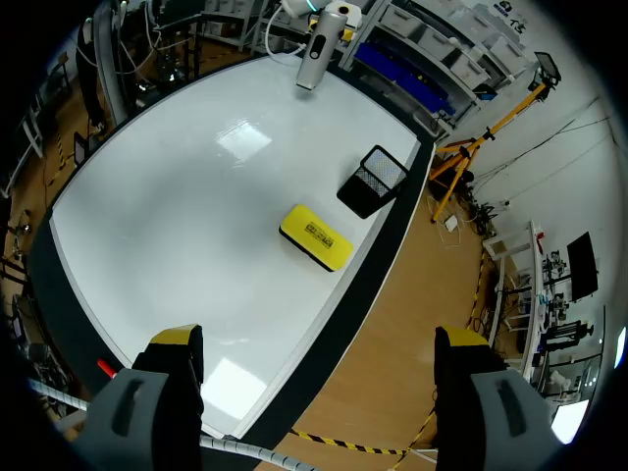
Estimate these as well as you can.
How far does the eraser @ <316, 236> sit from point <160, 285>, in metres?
0.243m
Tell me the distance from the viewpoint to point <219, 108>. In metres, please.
0.349m
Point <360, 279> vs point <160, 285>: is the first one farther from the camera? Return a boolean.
True
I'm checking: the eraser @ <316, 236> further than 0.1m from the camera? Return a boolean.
True
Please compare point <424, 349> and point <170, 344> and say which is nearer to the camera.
Point <170, 344>
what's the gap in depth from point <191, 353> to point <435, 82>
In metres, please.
1.285m
